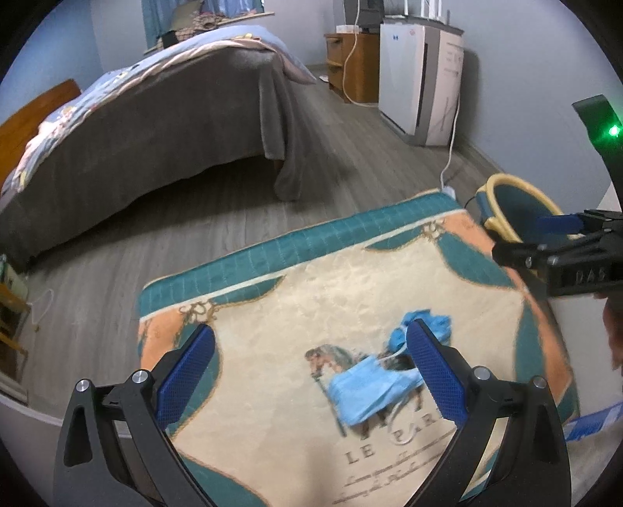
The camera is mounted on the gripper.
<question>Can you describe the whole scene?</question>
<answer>This is a bedroom with a grey wood-look floor, a bed with a dark grey bed skirt on the left, and a small white fridge-like cabinet beside a wooden cabinet at the back. A cream, teal and orange rug lies in front, with light blue face masks on it. Two black gripper fingers with blue pads reach in from the bottom, and part of another device and a dark bin with a yellowish rim are on the right.</answer>
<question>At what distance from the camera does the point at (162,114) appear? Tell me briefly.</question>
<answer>19.0 in.</answer>
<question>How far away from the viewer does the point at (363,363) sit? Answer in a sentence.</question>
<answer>The camera is 8.0 in from the point at (363,363).</answer>
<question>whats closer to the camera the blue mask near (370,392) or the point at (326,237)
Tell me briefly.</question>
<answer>The blue mask near (370,392).</answer>
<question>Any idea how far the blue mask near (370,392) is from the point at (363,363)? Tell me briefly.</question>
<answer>Roughly 1.2 in.</answer>
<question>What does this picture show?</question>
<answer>It shows a bedroom seen from a gripper's camera, with crumpled light blue face masks lying on a cream and teal rug.</answer>
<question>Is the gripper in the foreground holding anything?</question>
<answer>No, its fingers are open and nothing is held between them.</answer>
